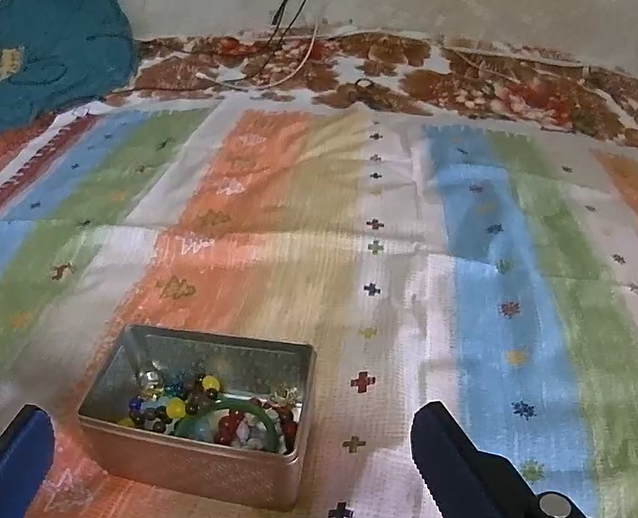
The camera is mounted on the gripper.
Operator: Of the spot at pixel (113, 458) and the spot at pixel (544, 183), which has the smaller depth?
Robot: spot at pixel (113, 458)
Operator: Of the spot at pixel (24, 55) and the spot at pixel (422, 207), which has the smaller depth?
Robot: spot at pixel (422, 207)
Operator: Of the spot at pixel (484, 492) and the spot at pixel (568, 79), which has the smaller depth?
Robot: spot at pixel (484, 492)
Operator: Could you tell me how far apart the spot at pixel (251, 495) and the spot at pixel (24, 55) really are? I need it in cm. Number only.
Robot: 114
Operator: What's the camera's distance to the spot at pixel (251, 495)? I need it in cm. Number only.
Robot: 26
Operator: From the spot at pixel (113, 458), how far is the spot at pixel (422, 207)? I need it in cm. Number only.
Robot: 44
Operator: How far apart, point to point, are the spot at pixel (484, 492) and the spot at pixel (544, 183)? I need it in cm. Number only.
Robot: 65
